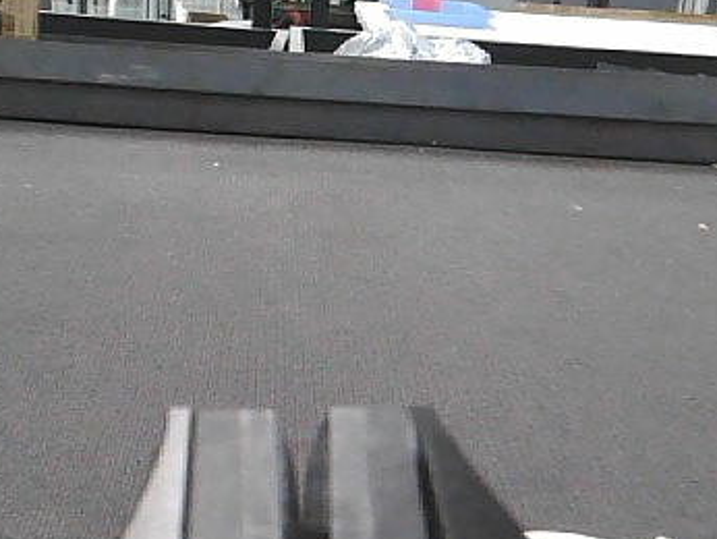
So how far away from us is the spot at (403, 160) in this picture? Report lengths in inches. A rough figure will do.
approx. 36 in
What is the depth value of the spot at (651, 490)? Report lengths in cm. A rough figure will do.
approx. 45 cm
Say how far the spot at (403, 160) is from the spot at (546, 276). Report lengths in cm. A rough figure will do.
approx. 27 cm
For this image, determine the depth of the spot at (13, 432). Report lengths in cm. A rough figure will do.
approx. 44 cm
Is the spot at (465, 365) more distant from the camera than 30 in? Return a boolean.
false
